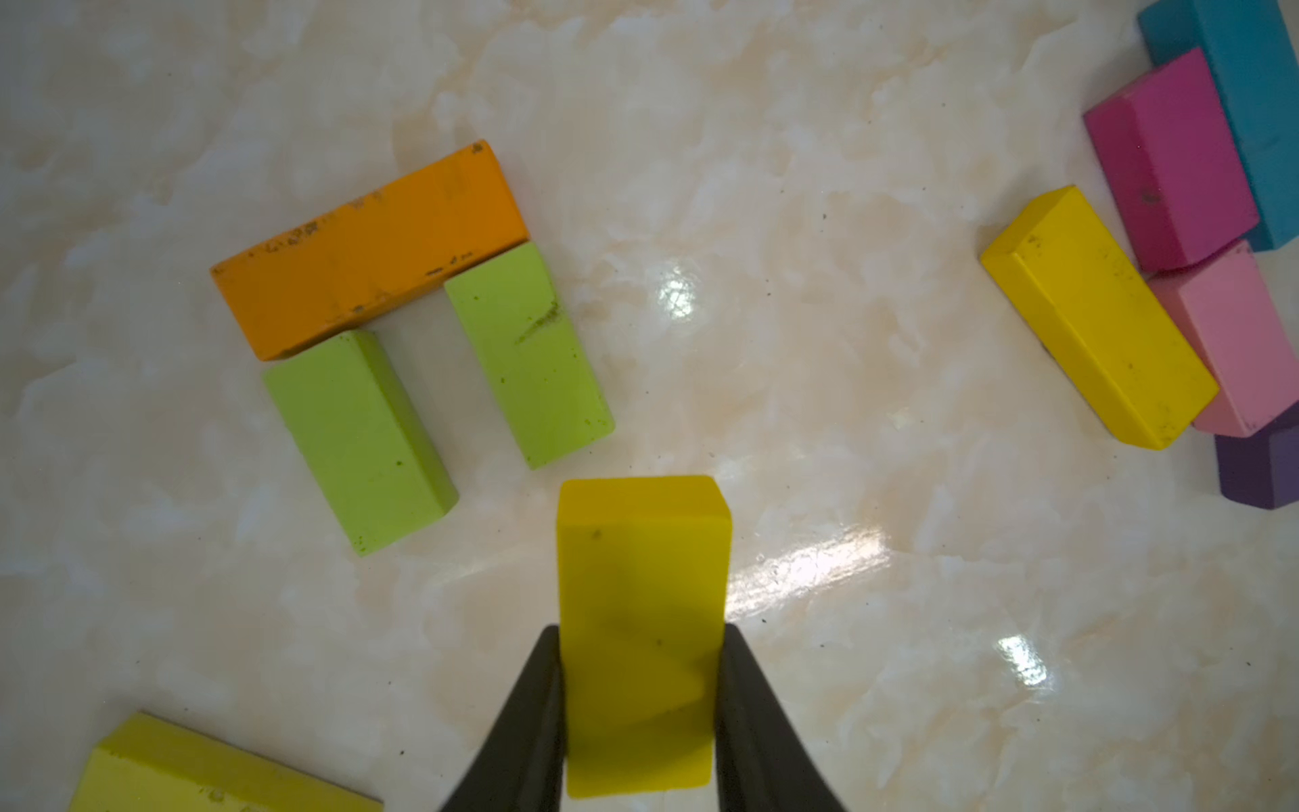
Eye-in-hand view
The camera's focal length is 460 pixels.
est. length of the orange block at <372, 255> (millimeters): 86
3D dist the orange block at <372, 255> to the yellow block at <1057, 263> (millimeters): 217
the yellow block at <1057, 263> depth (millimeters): 150
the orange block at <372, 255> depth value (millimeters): 133
